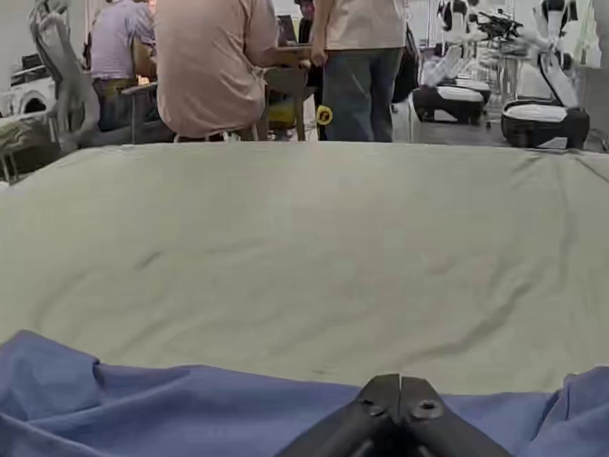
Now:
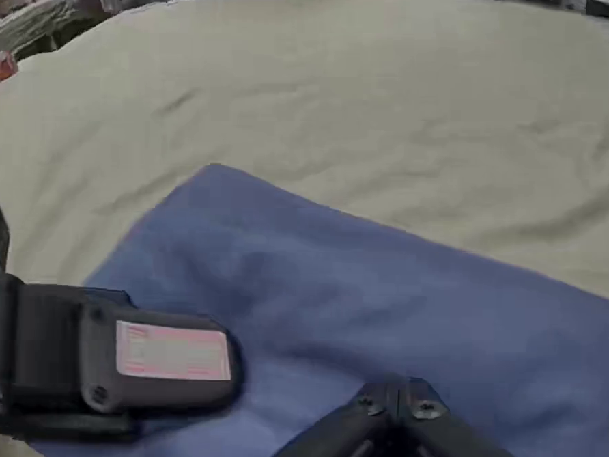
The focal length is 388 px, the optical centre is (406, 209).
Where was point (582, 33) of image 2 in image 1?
[487, 169]
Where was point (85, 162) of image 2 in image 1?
[72, 308]
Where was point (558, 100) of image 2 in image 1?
[460, 239]
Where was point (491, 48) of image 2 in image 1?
[406, 197]
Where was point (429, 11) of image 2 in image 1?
[355, 162]
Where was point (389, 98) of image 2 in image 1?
[322, 255]
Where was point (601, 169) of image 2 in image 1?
[493, 294]
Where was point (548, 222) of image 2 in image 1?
[449, 343]
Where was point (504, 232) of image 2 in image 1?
[415, 356]
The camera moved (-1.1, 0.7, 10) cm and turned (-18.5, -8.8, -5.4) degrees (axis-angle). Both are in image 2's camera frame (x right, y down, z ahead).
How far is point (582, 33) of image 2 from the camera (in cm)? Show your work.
In image 1: (487, 169)
Lens distortion: too large to triangulate
Depth ≈ 66.7 cm
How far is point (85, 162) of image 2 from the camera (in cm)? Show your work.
In image 1: (72, 308)
Lens distortion: too large to triangulate
Depth ≈ 30.5 cm
